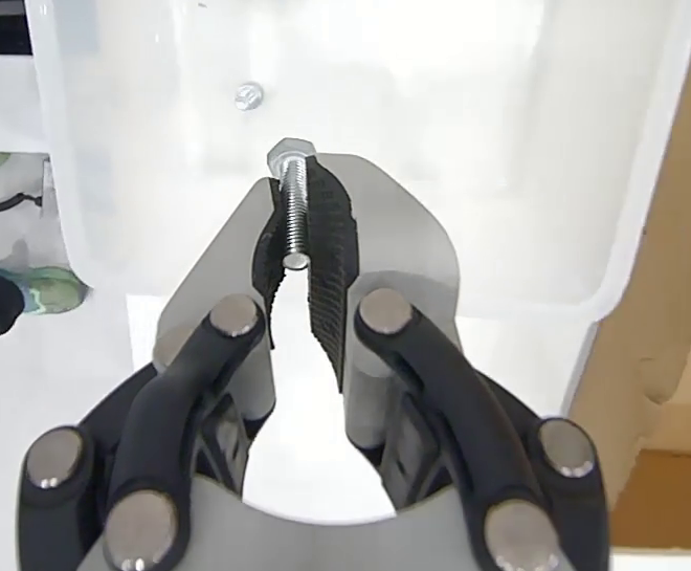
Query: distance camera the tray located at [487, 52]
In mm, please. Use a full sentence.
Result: The tray located at [487, 52] is at a depth of 222 mm.
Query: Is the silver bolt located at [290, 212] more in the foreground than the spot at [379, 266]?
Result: No
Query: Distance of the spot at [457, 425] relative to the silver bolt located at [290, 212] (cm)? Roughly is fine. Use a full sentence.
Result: The vector from the silver bolt located at [290, 212] to the spot at [457, 425] has a length of 7 cm.
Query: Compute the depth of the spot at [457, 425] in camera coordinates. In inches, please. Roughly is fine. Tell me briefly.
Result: The depth of the spot at [457, 425] is 3 in.
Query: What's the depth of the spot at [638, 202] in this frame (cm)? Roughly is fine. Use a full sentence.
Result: From where the picture was taken, the spot at [638, 202] is about 16 cm away.
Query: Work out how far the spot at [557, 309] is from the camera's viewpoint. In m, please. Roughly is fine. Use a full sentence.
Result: The spot at [557, 309] has a depth from the camera of 0.18 m.
